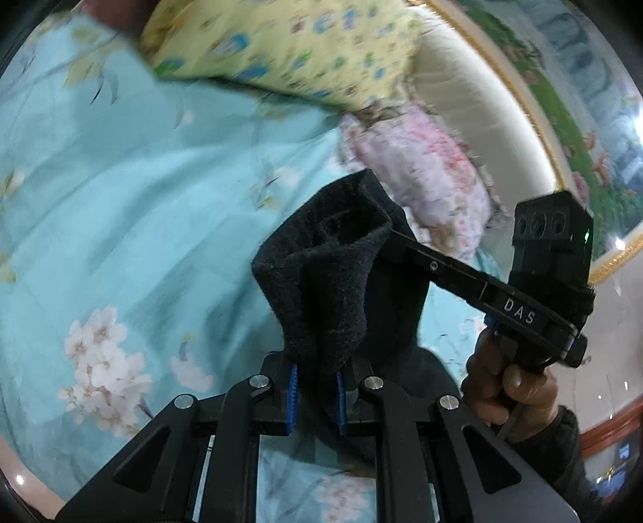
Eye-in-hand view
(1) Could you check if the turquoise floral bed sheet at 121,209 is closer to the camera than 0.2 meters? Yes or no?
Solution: yes
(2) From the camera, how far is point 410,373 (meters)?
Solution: ~0.217 meters
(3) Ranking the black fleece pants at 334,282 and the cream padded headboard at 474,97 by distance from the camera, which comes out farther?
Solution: the cream padded headboard
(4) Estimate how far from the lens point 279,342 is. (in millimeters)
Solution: ~166 millimeters
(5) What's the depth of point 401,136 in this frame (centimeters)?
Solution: ~38.2 centimeters
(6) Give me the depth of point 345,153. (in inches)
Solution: ~13.7 inches
